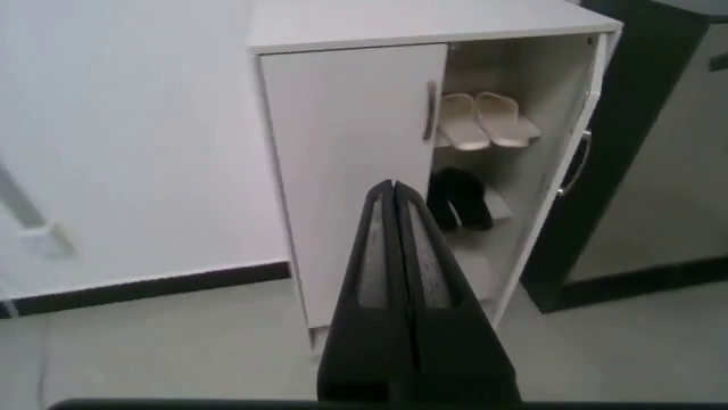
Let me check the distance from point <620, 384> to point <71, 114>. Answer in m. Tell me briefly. 1.292 m
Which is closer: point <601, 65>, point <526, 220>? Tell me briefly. point <601, 65>
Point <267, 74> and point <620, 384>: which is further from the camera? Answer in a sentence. Point <620, 384> is further.
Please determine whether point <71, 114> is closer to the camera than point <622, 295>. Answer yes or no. yes
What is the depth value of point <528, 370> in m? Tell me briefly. Around 0.880 m.
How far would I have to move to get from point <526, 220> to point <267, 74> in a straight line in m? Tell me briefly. Just about 0.546 m.
